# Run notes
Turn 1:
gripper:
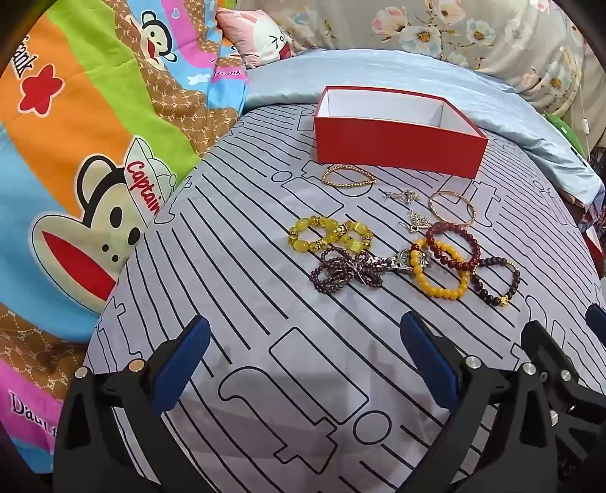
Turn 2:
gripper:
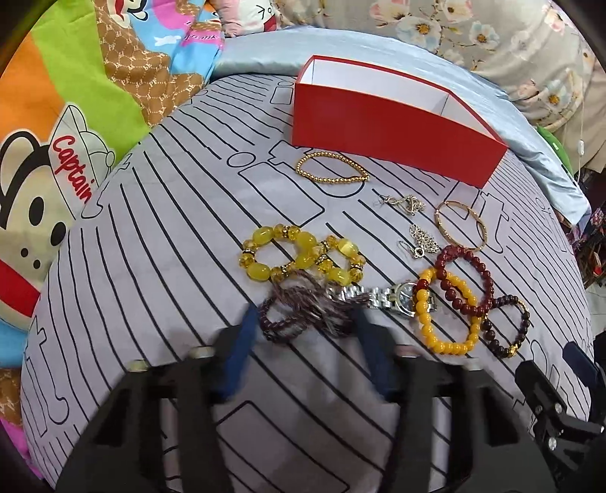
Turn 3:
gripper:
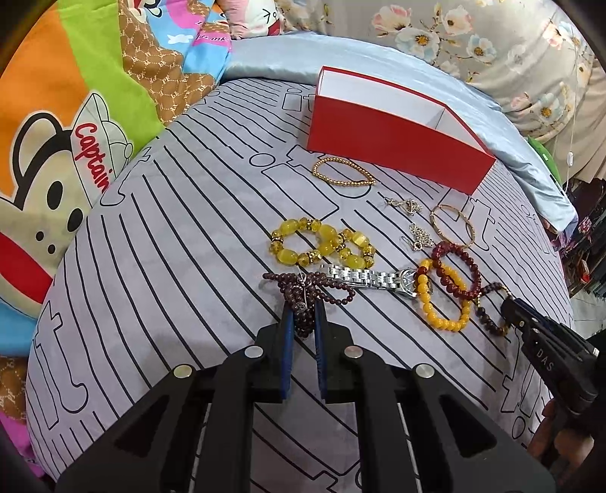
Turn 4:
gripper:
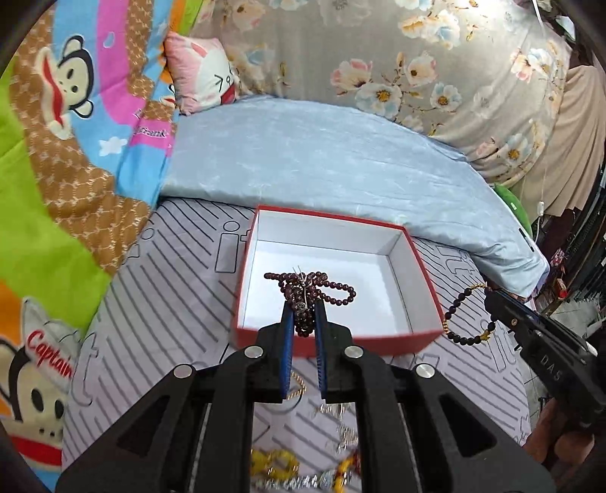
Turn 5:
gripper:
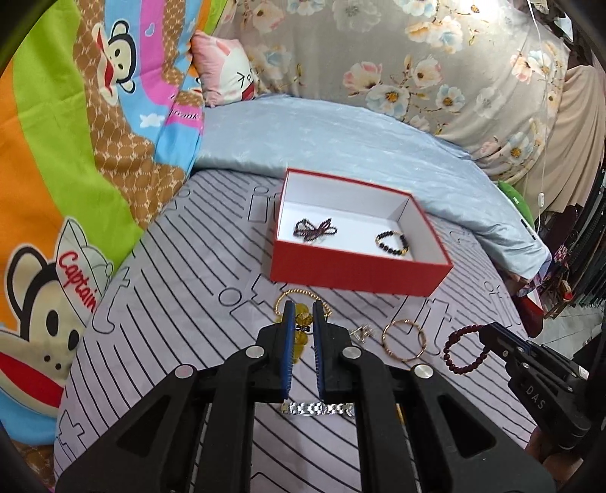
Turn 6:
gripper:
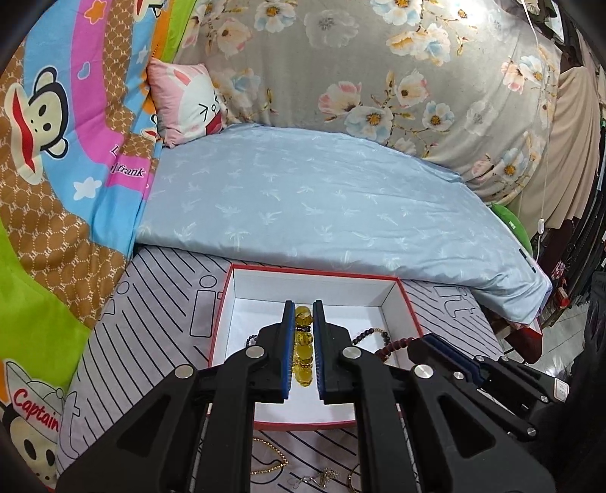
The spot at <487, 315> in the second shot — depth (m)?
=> ~0.128 m.
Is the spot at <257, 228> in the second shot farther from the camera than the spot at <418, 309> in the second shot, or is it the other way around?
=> The spot at <257, 228> in the second shot.
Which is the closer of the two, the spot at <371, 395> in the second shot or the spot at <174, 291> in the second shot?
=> The spot at <371, 395> in the second shot.
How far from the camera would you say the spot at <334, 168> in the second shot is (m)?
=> ~0.198 m.
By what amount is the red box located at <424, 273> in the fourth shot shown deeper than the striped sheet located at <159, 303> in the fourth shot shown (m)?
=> ~0.039 m.
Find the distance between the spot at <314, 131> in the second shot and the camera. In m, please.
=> ~0.197 m.
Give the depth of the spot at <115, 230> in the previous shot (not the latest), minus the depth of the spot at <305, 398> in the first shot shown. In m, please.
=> 0.112 m.
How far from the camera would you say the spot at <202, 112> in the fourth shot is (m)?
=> ~0.687 m.
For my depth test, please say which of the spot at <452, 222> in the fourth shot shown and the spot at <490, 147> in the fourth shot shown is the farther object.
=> The spot at <490, 147> in the fourth shot shown.
